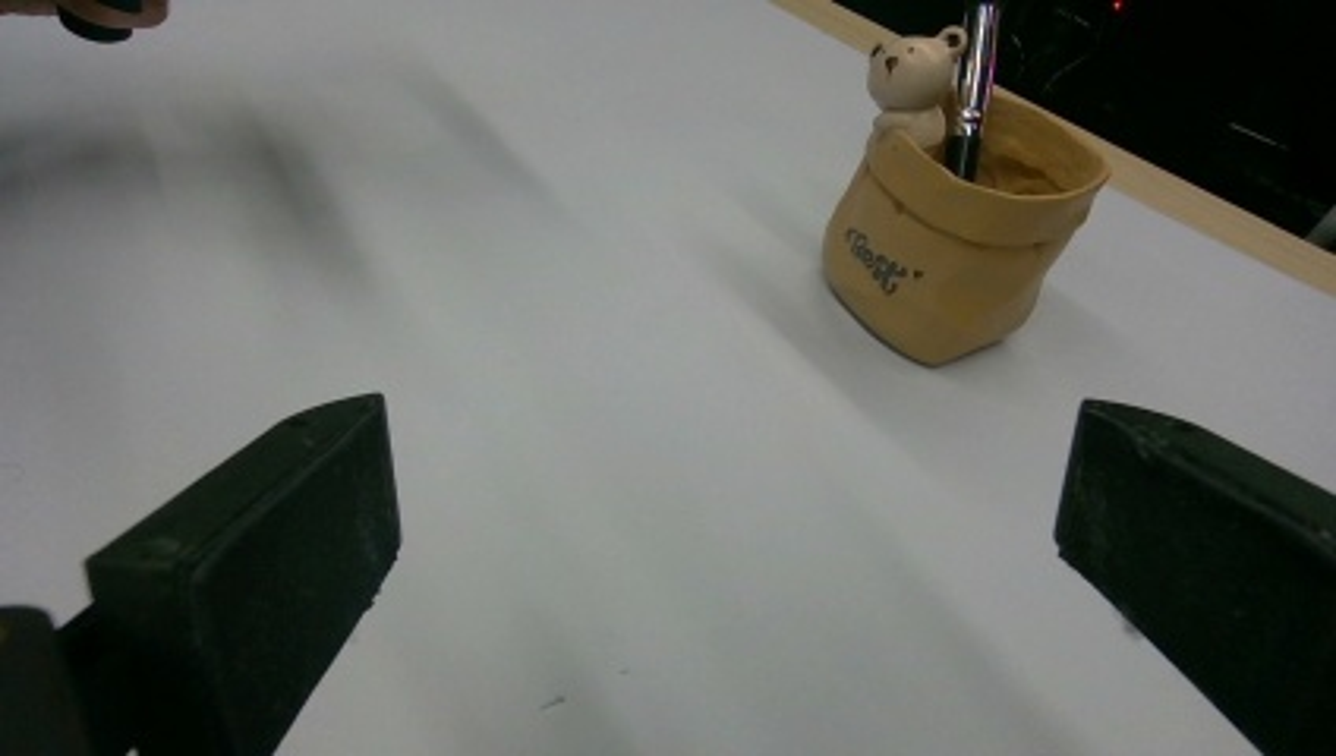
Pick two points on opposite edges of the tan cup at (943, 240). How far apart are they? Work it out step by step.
True span ≈ 9.9 cm
Opposite edges: (885, 340), (1022, 106)
Span in the image = √((1022 − 885)² + (340 − 106)²) = 271 px
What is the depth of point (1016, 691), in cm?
18.1
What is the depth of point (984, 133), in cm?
26.2
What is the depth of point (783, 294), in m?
0.29
